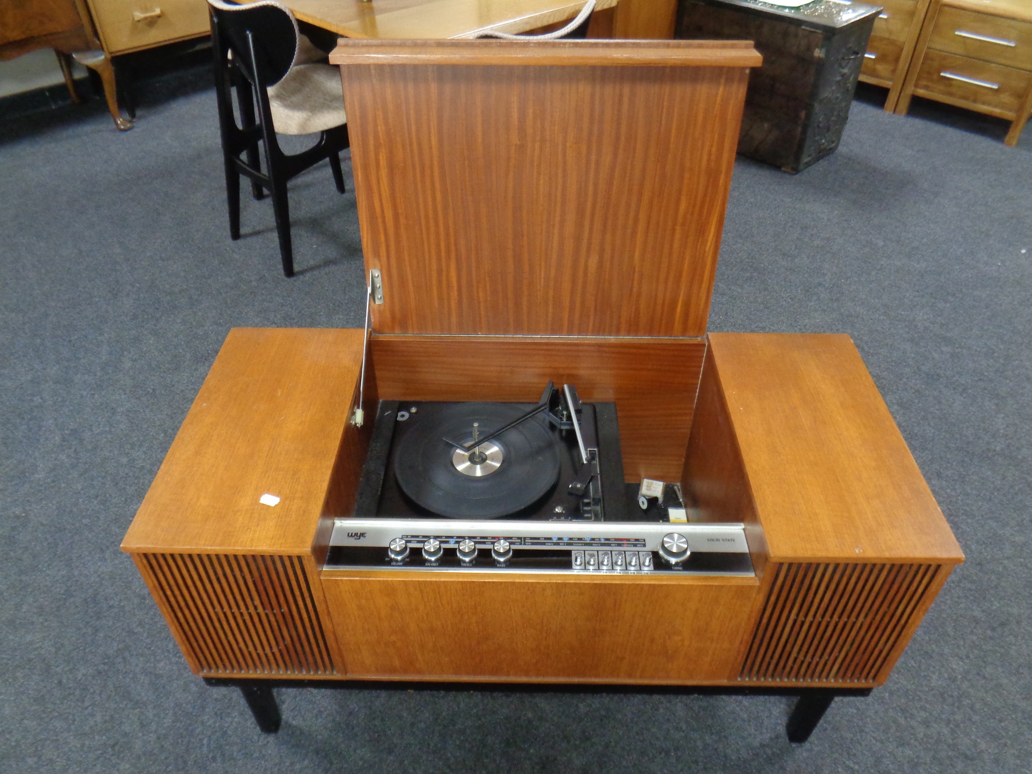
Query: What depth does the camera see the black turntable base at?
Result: ~1.64 m
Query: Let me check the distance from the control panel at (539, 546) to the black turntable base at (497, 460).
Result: ~0.23 m
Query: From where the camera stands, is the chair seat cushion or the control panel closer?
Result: The control panel
